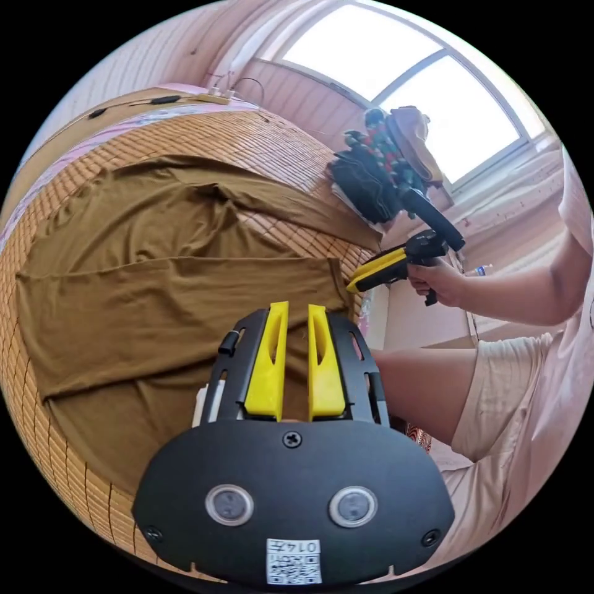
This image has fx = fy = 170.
Operator: How much distance separates the camera from pixel <171, 388>?
Robot: It's roughly 160 millimeters from the lens.
Operator: Compute the norm of the vector from pixel <296, 312> to pixel <330, 292>.
Robot: approx 105 millimeters
Operator: What distance separates pixel <390, 213> from the camera?
Robot: That's 516 millimeters.
Operator: What distance separates pixel <364, 427> from the camera?
Robot: 48 millimeters.
Operator: Estimate how far pixel <267, 403> lies from pixel <171, 388> in the physical scene.
Robot: They're about 185 millimeters apart.
Operator: the depth at pixel <330, 292>?
Robot: Close to 376 millimeters.
Operator: distance camera pixel <267, 403>
Robot: Pixel <267, 403> sits about 61 millimeters away.
